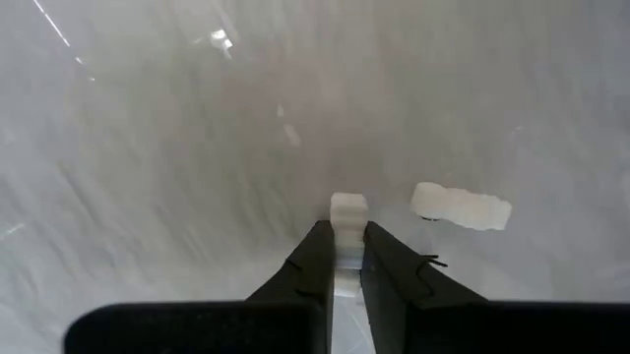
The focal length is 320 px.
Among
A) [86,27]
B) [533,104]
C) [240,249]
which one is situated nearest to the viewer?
[86,27]

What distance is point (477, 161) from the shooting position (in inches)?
4.71

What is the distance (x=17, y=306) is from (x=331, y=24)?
0.117m

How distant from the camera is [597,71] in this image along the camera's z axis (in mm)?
127

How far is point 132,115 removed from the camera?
83mm

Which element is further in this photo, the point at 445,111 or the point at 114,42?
the point at 445,111

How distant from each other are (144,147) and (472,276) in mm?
131

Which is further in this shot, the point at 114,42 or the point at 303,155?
the point at 303,155

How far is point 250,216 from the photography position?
9.9 cm

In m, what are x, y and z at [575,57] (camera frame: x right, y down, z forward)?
(0.100, -0.048, 0.122)

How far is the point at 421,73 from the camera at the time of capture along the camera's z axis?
10.5cm

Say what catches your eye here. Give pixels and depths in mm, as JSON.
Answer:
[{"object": "small white trinket", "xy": [346, 208], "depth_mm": 105}]

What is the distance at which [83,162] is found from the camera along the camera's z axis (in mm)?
82

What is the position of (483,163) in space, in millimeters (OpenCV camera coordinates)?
(63, -6, 121)

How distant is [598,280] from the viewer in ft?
0.522

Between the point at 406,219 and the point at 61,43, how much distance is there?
0.112 metres

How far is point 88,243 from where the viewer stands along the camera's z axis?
3.41 inches

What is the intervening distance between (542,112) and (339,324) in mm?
114
